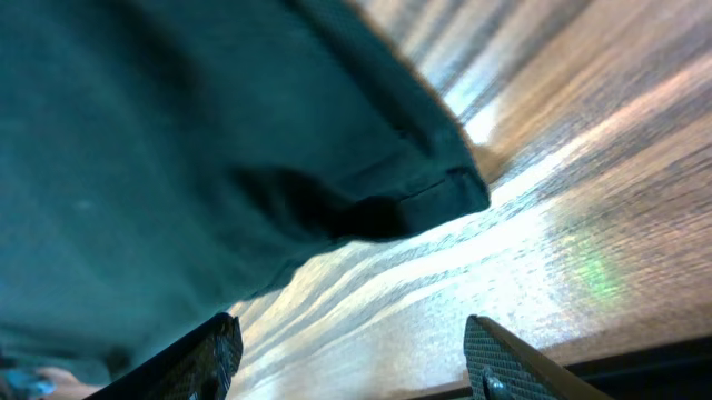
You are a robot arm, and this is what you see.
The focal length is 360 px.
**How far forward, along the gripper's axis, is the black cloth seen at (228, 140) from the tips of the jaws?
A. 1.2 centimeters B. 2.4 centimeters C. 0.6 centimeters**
B. 2.4 centimeters

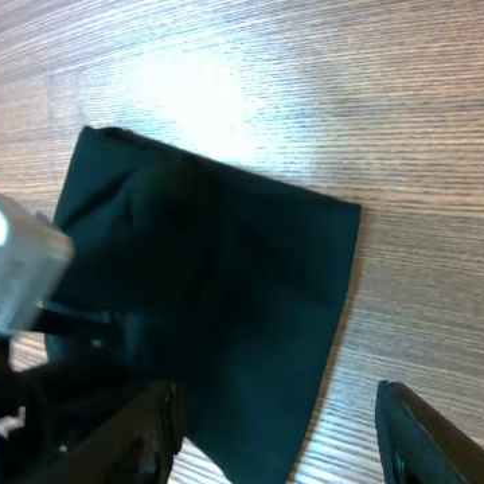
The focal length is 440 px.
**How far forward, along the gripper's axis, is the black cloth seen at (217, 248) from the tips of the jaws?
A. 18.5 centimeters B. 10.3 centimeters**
A. 18.5 centimeters

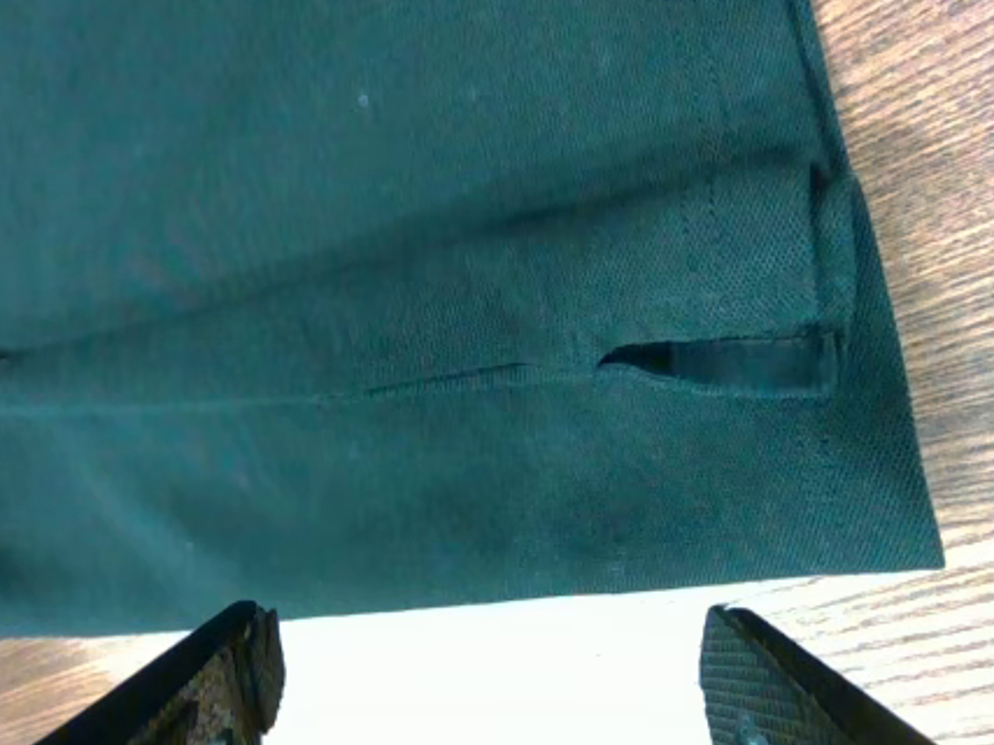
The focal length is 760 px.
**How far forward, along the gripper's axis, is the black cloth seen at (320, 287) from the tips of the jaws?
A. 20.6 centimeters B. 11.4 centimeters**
B. 11.4 centimeters

